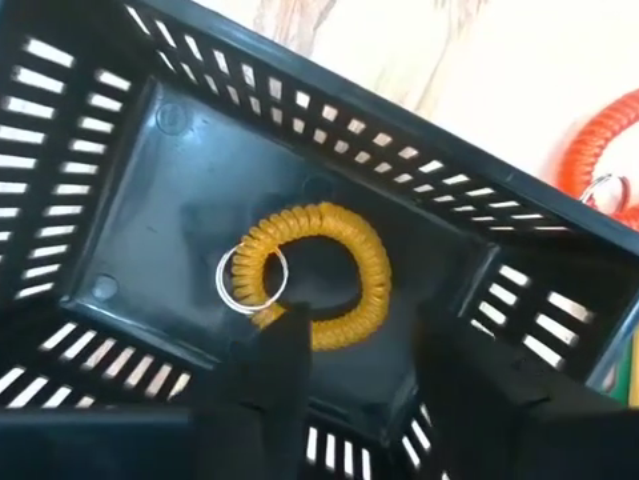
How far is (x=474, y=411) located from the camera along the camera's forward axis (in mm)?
71

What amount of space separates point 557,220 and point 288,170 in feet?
0.270

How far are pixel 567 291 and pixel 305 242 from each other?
80mm

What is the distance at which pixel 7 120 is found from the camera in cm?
10.1

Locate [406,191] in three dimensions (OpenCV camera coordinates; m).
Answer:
(0.028, -0.016, 0.140)

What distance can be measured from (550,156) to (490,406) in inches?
4.33

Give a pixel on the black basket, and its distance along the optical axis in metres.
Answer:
(59, 200), 0.129 metres

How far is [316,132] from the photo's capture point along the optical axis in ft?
0.403

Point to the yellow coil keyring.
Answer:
(304,272)

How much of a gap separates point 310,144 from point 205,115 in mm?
37

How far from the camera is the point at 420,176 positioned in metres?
0.119

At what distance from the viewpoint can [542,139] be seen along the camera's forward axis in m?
0.145

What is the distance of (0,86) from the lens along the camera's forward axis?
95 mm

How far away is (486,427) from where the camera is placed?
6.7cm

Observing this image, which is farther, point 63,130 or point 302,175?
point 302,175

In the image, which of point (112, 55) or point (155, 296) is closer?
point (112, 55)

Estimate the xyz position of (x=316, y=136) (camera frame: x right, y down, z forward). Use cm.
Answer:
(-0.1, -3.0, 12.6)

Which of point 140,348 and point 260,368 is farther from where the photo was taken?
point 140,348

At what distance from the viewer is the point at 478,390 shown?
0.227ft
